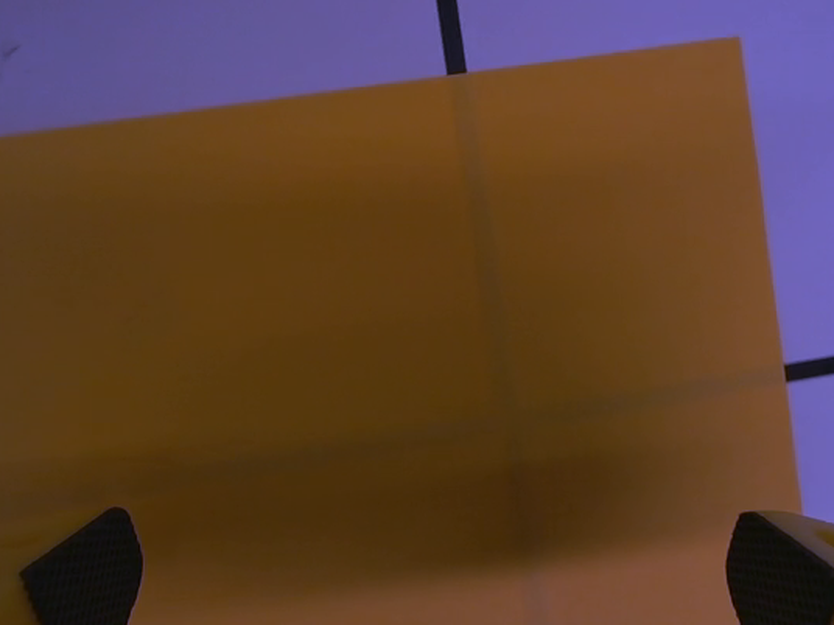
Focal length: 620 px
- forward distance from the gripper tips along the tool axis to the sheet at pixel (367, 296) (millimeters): 37
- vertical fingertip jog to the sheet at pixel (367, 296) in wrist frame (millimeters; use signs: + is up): 24
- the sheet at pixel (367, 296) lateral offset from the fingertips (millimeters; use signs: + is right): -12
